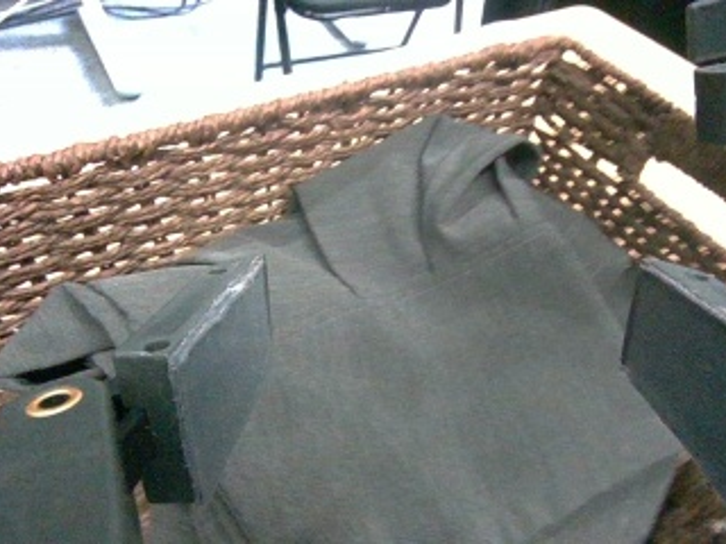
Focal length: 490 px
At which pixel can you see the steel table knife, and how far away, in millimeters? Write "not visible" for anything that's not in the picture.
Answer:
not visible
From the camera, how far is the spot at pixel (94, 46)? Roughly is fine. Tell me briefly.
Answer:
Somewhere near 1582mm.
